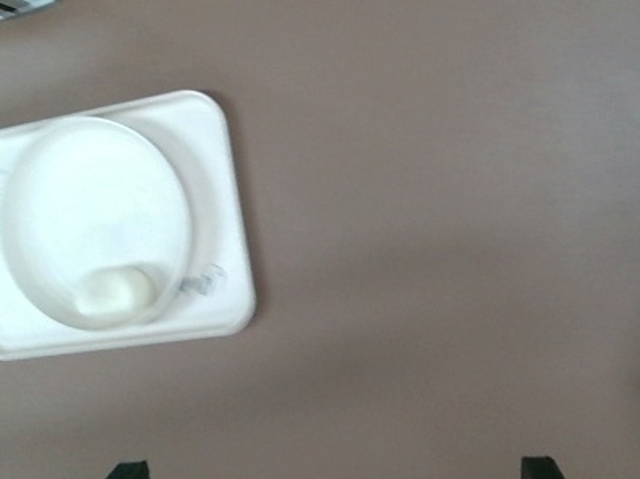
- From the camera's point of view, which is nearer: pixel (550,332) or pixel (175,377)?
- Pixel (550,332).
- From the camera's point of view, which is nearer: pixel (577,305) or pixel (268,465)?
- Pixel (577,305).
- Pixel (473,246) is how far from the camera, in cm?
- 51.5 cm.
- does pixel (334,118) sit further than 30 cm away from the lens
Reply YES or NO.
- YES.
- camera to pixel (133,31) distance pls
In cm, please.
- 59.0 cm.
